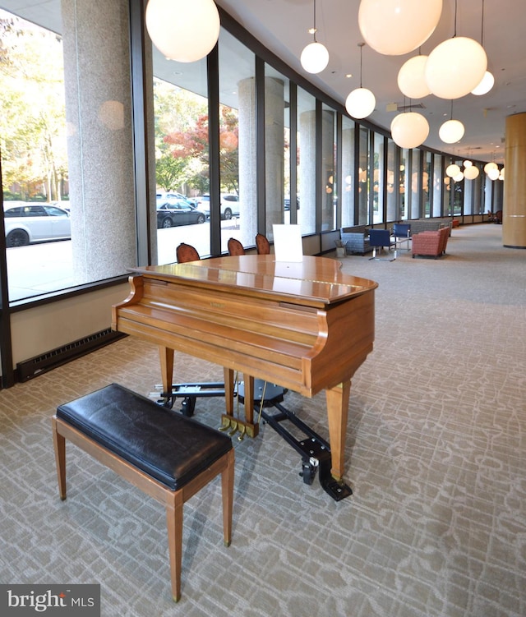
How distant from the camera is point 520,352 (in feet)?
14.1

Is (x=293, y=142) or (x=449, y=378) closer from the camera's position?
(x=449, y=378)

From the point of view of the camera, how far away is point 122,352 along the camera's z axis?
4379 mm

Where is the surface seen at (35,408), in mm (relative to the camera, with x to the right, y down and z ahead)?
(-1628, 718, 3131)

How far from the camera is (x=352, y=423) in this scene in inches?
116

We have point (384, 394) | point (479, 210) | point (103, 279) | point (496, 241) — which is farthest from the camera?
point (479, 210)

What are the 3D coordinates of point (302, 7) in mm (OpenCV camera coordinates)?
(546, -4124, 5992)

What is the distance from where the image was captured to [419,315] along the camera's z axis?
5.84 metres

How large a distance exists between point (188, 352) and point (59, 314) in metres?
2.26

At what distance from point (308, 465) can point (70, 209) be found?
345cm

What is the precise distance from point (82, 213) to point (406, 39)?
332 cm

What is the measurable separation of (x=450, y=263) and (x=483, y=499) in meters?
9.50

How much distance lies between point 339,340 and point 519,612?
119 centimetres

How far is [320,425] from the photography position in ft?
9.66

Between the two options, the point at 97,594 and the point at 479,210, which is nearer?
the point at 97,594

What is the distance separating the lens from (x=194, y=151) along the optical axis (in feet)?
19.7

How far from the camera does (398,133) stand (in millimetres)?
5652

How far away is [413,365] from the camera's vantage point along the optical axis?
13.2 feet

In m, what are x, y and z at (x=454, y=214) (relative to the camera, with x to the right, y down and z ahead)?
(11.09, -5.44, 25.36)

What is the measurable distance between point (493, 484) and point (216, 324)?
66.7 inches

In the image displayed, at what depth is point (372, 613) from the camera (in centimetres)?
158

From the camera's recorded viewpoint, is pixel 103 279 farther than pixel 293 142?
No

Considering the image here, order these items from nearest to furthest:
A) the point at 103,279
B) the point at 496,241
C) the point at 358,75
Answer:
the point at 103,279
the point at 358,75
the point at 496,241
